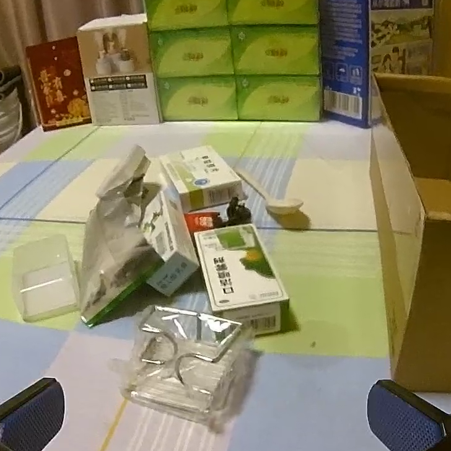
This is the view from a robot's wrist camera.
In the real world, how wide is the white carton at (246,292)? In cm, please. About 5.4 centimetres.
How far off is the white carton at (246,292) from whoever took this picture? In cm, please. About 33.6 centimetres.
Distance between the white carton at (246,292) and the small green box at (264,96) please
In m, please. About 0.463 metres.
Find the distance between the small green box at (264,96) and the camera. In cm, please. About 69.3 centimetres.
